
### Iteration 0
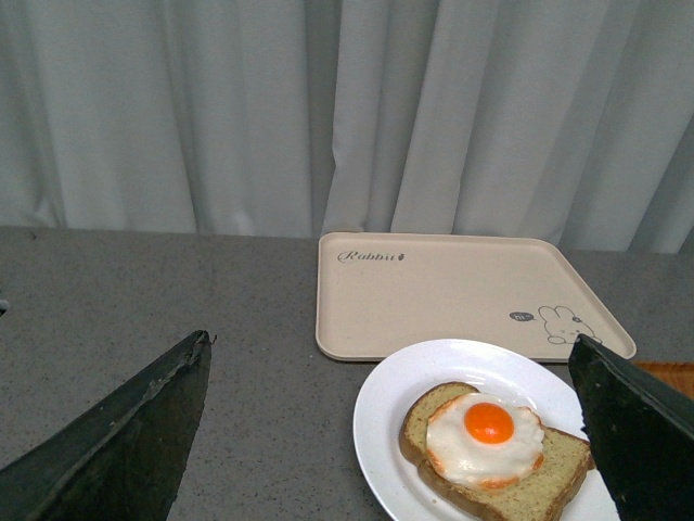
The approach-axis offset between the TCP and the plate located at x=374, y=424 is 17.9 cm.

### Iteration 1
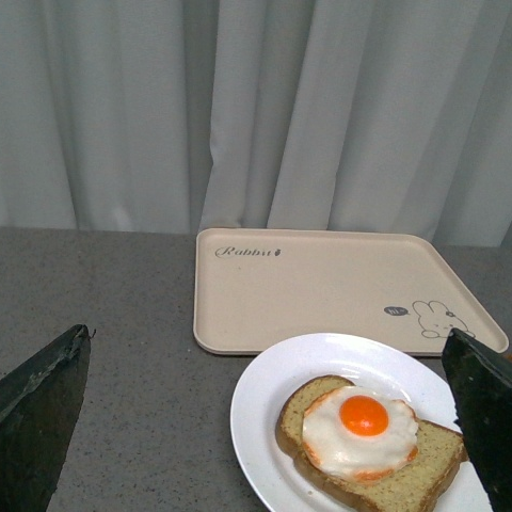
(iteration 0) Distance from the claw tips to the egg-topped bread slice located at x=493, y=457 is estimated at 28.5 cm.
